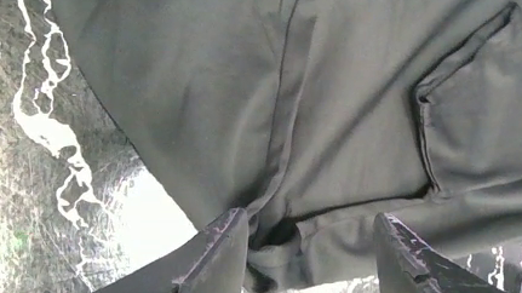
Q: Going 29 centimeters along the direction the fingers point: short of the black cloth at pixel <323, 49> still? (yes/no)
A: no
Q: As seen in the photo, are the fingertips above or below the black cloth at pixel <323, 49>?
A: below
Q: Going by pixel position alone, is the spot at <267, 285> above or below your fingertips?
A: below
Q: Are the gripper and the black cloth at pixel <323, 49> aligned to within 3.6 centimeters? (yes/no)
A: no
